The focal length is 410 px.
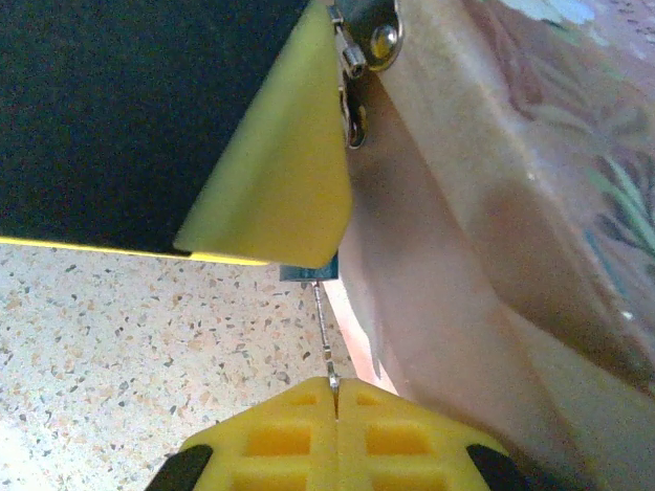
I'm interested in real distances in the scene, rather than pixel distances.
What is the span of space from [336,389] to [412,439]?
18 mm

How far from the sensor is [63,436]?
14.6 centimetres

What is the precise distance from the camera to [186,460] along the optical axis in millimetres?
61

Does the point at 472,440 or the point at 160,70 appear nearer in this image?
the point at 160,70

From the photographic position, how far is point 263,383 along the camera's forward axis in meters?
0.16

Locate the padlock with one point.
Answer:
[309,272]

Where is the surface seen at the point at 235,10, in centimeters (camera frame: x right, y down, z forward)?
(-0.9, -2.4, 4.2)

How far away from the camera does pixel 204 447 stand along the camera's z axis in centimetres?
6.4

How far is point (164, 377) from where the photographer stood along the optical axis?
15.5cm

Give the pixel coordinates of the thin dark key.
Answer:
[324,328]

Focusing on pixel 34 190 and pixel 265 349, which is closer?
pixel 34 190

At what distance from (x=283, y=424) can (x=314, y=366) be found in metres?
0.09

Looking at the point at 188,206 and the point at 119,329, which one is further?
the point at 119,329

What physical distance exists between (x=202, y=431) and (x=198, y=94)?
2.16 inches

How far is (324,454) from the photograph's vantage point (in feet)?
0.20

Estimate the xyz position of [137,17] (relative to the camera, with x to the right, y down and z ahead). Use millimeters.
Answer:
(-17, -21, 37)

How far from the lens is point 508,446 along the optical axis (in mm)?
68

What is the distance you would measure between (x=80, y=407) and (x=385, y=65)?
15.9 cm

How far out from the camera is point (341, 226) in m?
0.07
